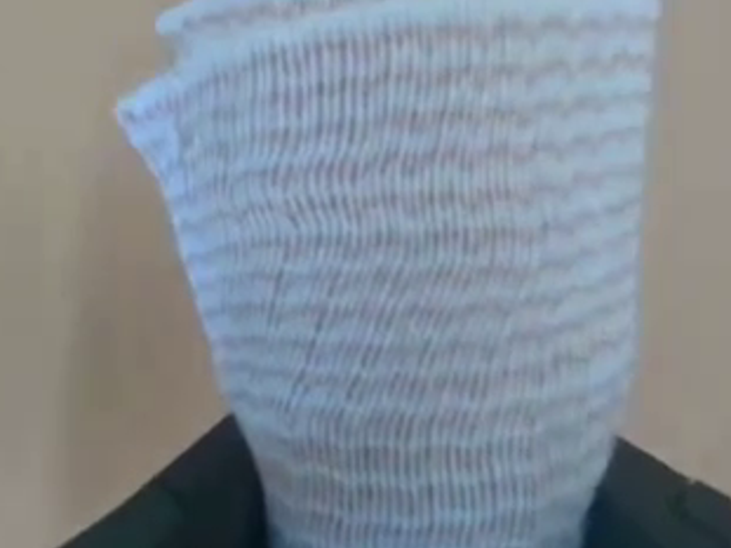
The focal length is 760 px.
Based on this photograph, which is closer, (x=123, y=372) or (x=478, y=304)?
(x=478, y=304)

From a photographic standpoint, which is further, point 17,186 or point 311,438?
point 17,186

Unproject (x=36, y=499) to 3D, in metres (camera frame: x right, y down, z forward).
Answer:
(-0.081, 0.055, 0.178)

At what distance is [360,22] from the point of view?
66 millimetres

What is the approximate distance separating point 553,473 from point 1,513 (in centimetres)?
15.1

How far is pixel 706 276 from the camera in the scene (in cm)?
22.8

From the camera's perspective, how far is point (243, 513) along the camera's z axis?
7.1cm

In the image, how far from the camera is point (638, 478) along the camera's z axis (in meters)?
0.078

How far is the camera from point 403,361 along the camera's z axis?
70mm

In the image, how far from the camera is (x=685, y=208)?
0.746 ft

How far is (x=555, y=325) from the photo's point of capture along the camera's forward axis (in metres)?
0.072

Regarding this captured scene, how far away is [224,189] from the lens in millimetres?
71

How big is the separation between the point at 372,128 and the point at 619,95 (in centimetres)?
2.5

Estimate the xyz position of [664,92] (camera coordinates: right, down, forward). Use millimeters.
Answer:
(85, -52, 227)

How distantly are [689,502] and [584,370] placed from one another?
0.051ft

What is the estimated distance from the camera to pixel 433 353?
2.76 inches

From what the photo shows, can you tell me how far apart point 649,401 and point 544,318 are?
6.57 inches

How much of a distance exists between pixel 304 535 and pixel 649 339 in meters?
0.172

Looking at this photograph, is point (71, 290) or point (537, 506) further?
point (71, 290)

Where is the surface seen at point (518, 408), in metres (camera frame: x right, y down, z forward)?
(0.014, 0.013, 0.072)
